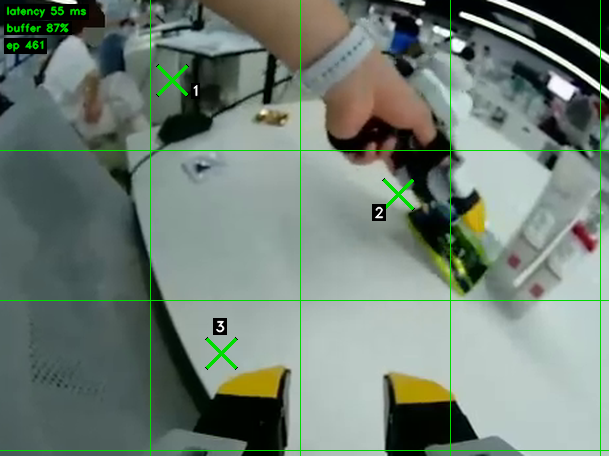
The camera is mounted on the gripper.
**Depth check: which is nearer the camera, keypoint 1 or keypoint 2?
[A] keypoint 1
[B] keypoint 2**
B

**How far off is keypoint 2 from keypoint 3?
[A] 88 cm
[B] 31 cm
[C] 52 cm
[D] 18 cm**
B

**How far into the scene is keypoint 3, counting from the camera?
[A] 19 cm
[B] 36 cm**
A

